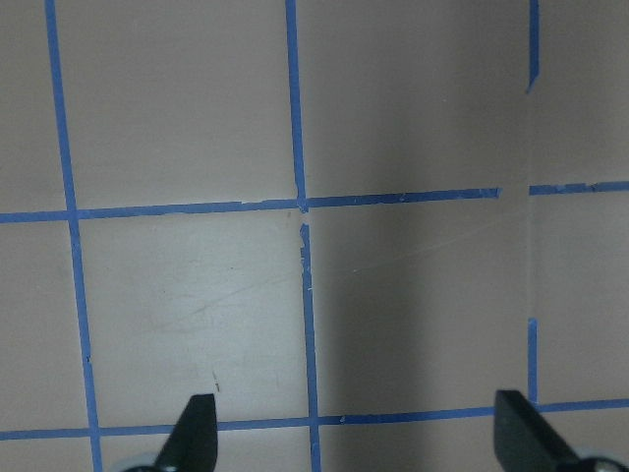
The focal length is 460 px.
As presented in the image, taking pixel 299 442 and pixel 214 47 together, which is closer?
pixel 214 47

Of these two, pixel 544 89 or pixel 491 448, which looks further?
pixel 491 448

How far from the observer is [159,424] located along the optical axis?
0.50 metres

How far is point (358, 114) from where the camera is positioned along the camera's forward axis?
0.46 metres

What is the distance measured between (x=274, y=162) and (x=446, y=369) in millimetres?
287

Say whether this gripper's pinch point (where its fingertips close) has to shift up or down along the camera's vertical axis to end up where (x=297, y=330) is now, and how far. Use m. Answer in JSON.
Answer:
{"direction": "down", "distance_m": 0.042}

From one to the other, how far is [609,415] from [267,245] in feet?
1.38

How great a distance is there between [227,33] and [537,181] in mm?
349

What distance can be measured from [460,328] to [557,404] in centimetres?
14.0

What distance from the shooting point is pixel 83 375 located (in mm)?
492

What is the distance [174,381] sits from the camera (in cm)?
49.4

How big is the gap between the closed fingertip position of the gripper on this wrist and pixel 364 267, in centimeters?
32.4

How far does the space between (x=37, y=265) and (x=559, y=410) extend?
583 mm

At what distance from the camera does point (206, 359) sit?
19.35 inches

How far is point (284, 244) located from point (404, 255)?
0.416 feet

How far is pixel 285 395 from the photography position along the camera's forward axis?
49.6 cm

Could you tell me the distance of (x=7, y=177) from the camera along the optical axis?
0.47 meters

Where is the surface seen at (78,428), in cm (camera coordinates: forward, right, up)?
(49.8, -26.2, -20.9)

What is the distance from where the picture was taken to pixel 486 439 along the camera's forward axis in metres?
0.50

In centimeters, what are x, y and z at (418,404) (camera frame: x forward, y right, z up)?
(49.8, 11.0, -18.2)

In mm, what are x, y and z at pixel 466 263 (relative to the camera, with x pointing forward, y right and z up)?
(481, 157, -27)

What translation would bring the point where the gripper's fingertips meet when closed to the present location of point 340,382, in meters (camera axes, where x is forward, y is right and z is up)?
(0.335, 0.013, -0.099)

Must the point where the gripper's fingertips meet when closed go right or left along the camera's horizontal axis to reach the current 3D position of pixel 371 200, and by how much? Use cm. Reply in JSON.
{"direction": "right", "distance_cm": 4.5}

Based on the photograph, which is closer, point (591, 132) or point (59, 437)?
point (591, 132)

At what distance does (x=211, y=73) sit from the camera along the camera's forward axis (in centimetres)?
45.9
